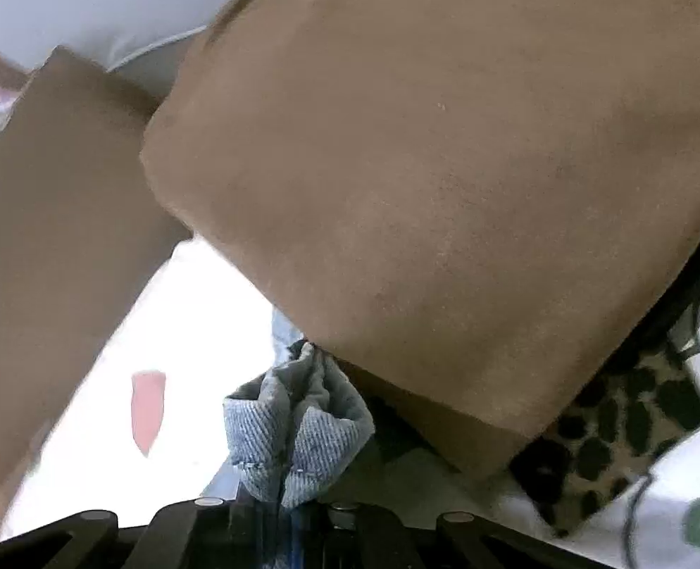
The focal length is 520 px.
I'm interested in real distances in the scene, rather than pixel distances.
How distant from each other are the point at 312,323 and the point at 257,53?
0.17 metres

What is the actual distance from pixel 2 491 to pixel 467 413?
69.9 cm

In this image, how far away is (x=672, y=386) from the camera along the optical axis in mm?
194

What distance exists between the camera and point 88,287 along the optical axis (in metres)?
0.47

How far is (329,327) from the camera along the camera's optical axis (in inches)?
8.59

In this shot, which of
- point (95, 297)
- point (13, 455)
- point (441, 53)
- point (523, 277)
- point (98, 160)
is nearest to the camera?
point (523, 277)

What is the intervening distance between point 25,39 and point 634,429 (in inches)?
18.81

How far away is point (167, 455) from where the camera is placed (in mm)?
395

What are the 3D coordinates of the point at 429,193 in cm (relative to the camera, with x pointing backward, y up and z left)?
(-21.1, 3.8, -3.3)

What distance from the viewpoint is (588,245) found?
182 millimetres

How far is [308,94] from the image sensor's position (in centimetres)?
25.8

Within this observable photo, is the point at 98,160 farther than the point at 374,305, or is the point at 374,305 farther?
the point at 98,160

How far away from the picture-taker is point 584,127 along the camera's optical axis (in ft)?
0.62

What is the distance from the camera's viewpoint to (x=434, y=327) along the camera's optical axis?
0.663 feet

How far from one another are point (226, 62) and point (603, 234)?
0.24 m

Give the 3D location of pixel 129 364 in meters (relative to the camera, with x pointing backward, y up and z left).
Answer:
(-0.468, -0.074, 0.212)

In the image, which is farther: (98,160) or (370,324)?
(98,160)
